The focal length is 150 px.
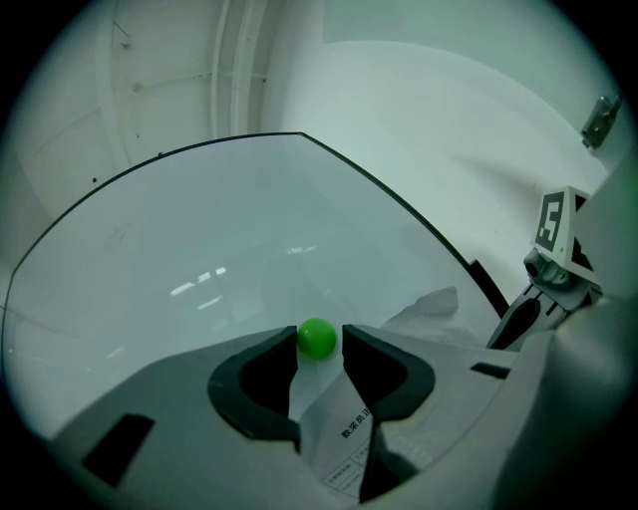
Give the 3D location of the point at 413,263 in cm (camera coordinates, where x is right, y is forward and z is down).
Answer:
(12.2, 17.7, 1.3)

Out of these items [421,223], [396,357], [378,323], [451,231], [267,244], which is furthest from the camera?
[451,231]

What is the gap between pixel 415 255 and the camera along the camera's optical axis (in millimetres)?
187

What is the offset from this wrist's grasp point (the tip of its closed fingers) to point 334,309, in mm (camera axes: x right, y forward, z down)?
(5, 15, -5)

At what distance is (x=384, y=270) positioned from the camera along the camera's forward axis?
161 mm

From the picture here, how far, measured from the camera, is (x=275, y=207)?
0.183 m

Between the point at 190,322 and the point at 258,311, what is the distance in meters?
0.058

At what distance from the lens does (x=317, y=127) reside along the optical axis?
3.003 feet

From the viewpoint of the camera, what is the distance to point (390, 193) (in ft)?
0.902

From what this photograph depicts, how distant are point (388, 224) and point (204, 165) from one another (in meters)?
0.338

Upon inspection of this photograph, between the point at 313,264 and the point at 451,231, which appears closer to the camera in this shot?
the point at 313,264

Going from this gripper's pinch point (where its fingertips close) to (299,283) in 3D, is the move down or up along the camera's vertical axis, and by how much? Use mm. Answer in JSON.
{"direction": "up", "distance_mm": 27}

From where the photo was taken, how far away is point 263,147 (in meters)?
0.292

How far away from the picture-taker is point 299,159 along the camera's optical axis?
0.281 m

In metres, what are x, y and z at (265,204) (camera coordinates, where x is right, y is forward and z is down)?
(-0.069, 0.183, -0.064)

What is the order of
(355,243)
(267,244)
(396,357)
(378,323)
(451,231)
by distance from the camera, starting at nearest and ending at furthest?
(396,357) → (378,323) → (267,244) → (355,243) → (451,231)

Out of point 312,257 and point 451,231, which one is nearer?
point 312,257

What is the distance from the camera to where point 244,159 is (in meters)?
0.246

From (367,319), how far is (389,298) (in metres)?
0.035

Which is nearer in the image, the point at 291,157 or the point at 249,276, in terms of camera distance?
the point at 249,276

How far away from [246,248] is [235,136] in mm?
391

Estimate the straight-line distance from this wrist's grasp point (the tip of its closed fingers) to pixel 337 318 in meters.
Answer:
0.013

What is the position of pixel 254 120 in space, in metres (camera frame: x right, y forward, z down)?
(-0.808, 1.419, -1.676)

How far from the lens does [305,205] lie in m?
0.196

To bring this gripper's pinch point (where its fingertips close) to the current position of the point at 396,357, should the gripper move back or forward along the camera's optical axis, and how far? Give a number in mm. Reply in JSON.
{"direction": "back", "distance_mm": 58}

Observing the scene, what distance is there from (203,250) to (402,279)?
21.5 cm

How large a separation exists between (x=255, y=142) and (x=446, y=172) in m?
0.701
